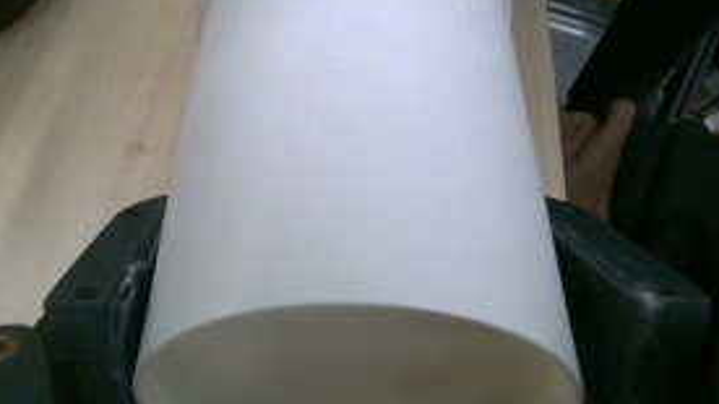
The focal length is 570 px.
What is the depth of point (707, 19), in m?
0.363
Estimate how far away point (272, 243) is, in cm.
5.9
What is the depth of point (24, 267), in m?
0.150
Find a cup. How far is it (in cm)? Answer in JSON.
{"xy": [355, 147], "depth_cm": 6.3}
